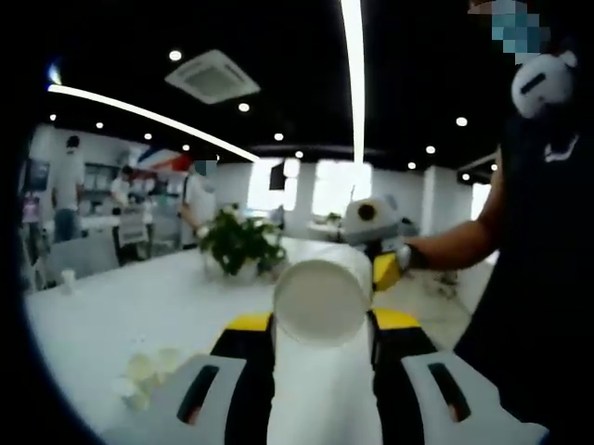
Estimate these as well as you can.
Query: Estimate the distance between the camera and the white paper cup at (319,306). Roughly is fine.
Result: 0.10 meters
Query: How far back from the lens is the potted green plant at (240,243)? Roughly is fine.
Result: 0.74 meters
Query: What's the camera depth reading for the surface at (254,229)? Roughly is fine.
Result: 0.82 meters
Query: Is the surface at (185,227) set back farther from the camera than the surface at (226,269)? Yes or no?
Result: yes
